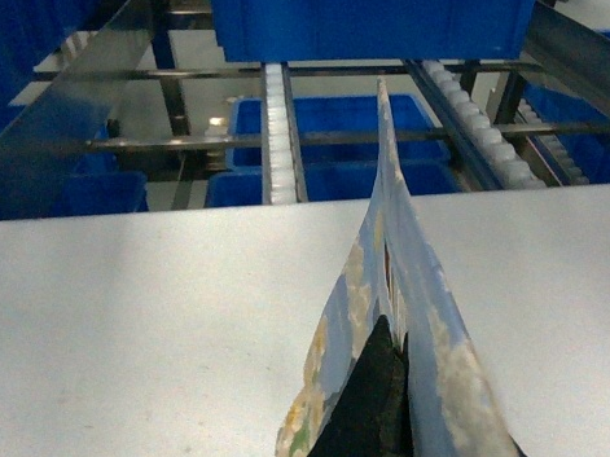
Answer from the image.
> Tell me the distance between the camera and pixel <35, 255>.
33.0 cm.
> Camera-to-pixel <48, 389> range?
27.3 cm.
> Let me know the depth of pixel <460, 12>.
67.4 cm.
